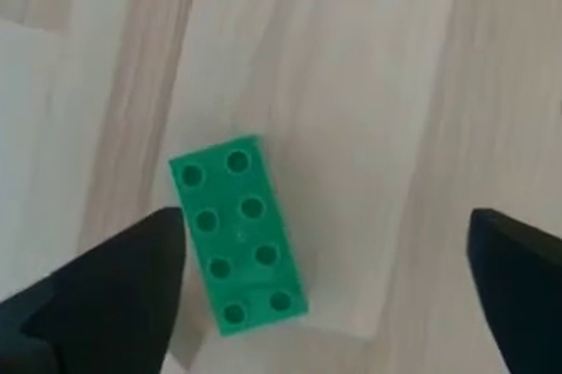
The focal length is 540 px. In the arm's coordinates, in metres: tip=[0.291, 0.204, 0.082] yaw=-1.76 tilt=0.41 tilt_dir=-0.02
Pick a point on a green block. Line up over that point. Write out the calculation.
Green block: pixel (224, 187)
Spot straight below the gripper: (316, 214)
Error right in the picture: about -0.029 m
Error up in the picture: about 0.010 m
Picture right, in the arm's axes = (cos(yaw), sin(yaw)) = (cos(-1.76), sin(-1.76)) = (-0.188, -0.982)
Picture up, in the arm's axes = (-sin(yaw), cos(yaw)) = (0.982, -0.188)
Move = error right * picture right + error up * picture up = -0.029 * (-0.188, -0.982) + 0.010 * (0.982, -0.188) = (0.015, 0.027) m
Goal = tip + move = (0.291, 0.204) + (0.015, 0.027) = (0.306, 0.231) m
Length of the move = sqrt(0.015^2 + 0.027^2) = 0.031 m
Already lined up (within 0.02 m)? 0.031 >= 0.02, so no
